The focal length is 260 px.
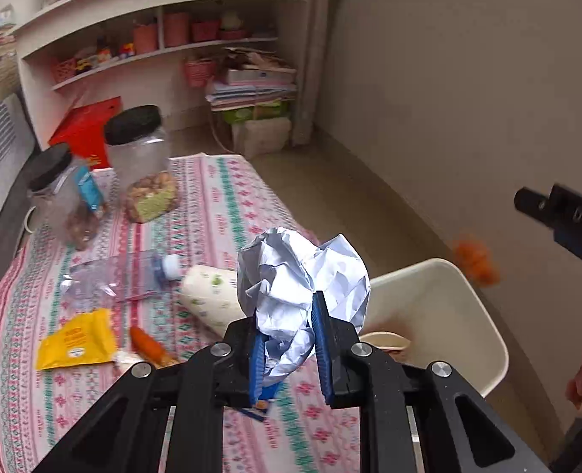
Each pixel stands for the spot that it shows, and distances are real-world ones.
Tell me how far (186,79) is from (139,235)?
3.019ft

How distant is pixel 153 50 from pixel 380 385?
1.16 metres

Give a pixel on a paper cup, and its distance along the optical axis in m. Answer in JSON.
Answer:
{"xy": [211, 295], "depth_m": 0.255}

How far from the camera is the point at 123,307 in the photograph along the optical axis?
284 millimetres

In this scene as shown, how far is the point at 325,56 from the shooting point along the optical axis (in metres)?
0.85

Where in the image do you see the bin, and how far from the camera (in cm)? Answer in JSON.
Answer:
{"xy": [456, 295], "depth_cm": 35.5}

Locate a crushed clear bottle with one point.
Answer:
(118,278)

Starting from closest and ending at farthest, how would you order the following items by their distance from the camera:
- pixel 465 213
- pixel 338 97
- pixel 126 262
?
pixel 126 262, pixel 465 213, pixel 338 97

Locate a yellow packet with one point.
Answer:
(74,339)

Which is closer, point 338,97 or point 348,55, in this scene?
point 348,55

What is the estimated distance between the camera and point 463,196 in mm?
546

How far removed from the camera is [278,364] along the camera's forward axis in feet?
0.32

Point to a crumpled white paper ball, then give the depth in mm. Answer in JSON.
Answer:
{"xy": [302, 282], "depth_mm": 106}

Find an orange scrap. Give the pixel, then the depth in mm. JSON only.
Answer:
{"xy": [148, 343], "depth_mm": 239}

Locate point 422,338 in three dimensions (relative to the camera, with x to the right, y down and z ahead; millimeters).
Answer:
(259, 201, 443)

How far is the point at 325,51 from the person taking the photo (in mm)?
815

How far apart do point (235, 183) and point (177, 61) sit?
93.1 cm

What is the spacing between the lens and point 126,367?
21.1 cm

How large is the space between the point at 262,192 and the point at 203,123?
95.4 cm

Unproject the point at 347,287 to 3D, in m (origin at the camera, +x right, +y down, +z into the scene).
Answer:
(0.031, 0.028, 0.140)

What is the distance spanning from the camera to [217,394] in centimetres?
6.1

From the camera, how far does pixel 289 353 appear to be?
0.10m

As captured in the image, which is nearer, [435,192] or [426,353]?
[426,353]
